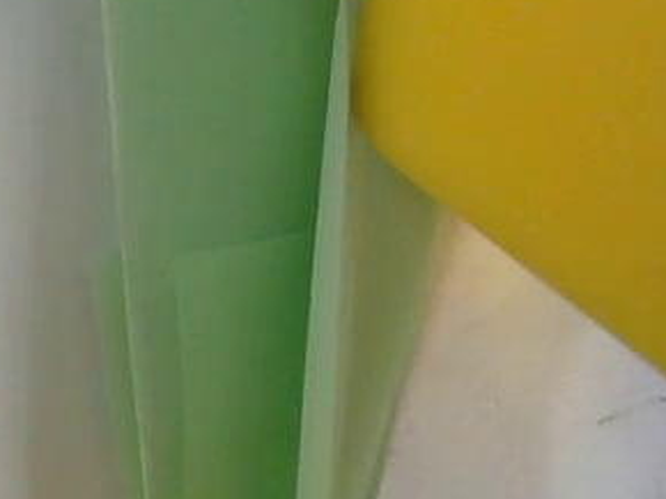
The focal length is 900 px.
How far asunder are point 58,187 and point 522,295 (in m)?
0.06

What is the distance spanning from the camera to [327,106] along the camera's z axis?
87 mm

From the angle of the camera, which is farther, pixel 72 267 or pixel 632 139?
pixel 72 267

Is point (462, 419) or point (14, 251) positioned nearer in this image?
point (14, 251)

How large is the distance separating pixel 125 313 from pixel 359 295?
2.5 cm

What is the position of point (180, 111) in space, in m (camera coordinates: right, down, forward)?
(-0.013, -0.012, 0.079)

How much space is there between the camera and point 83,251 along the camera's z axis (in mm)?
74

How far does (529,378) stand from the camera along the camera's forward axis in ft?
0.37

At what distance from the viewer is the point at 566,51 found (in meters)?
0.05

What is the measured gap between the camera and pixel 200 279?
8.1cm

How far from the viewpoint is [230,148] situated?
8.2cm

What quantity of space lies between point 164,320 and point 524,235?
3.9cm

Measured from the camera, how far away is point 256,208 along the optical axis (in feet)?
0.28

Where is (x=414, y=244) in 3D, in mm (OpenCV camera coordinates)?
(9, 0, 96)

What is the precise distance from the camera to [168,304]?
79 millimetres

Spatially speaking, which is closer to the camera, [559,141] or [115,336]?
[559,141]

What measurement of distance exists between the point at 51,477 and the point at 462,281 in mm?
52
